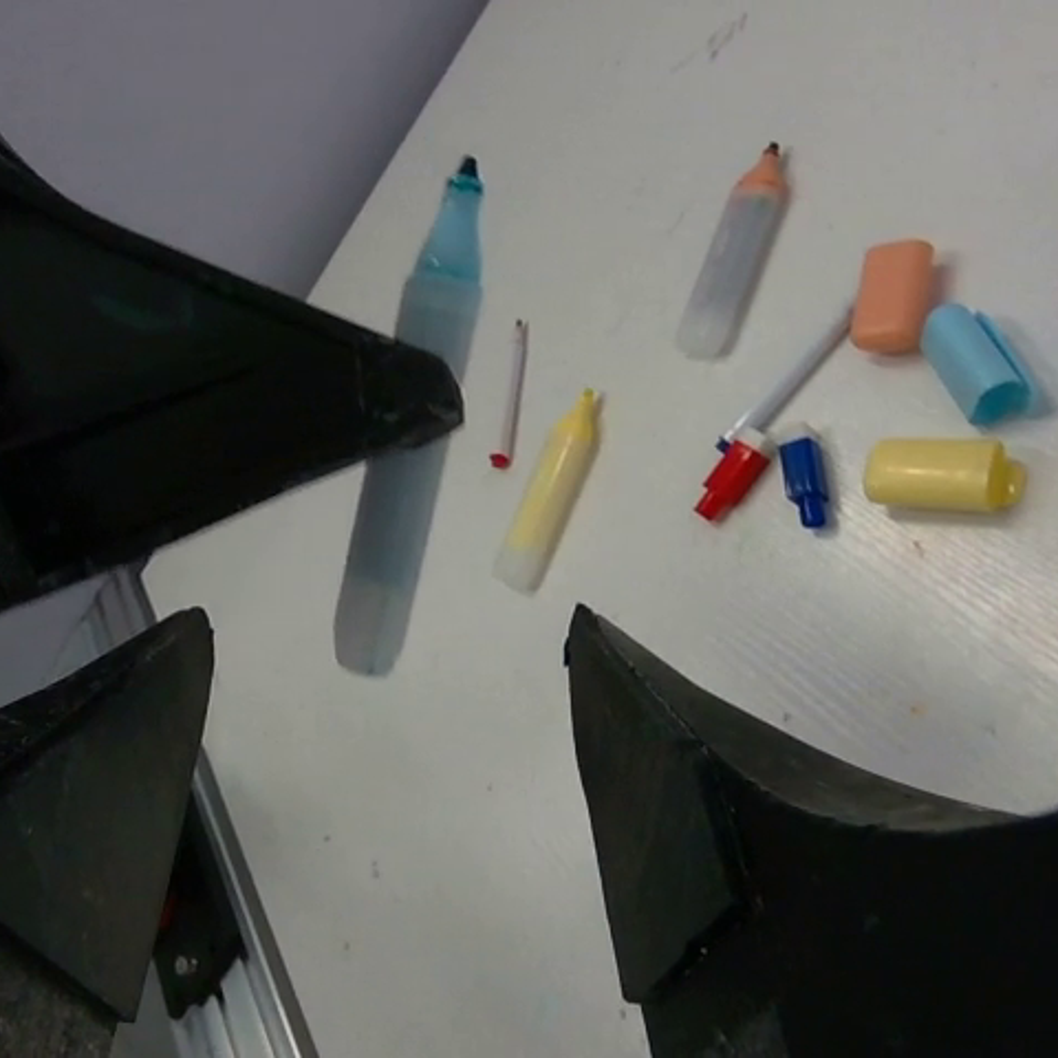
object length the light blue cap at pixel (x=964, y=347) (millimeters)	45
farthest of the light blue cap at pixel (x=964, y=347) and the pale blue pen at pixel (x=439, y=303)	light blue cap
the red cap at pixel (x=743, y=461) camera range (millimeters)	347
